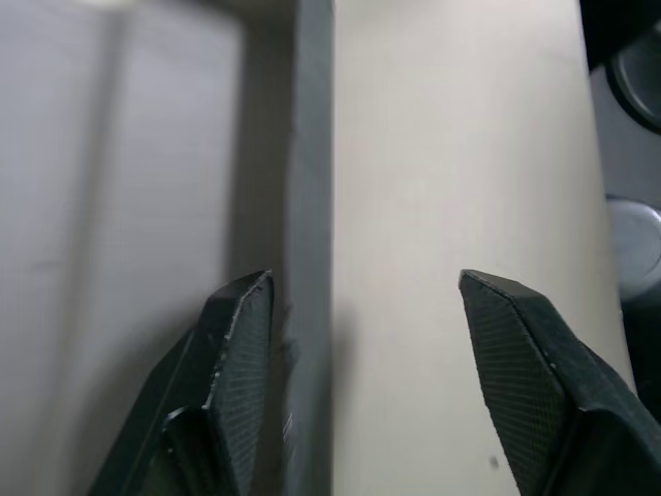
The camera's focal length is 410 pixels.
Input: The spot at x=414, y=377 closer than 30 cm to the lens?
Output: Yes
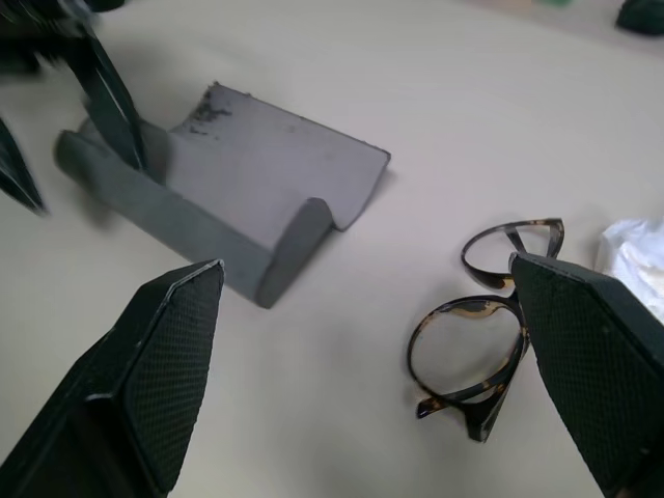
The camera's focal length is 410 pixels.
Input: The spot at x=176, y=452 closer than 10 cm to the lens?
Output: Yes
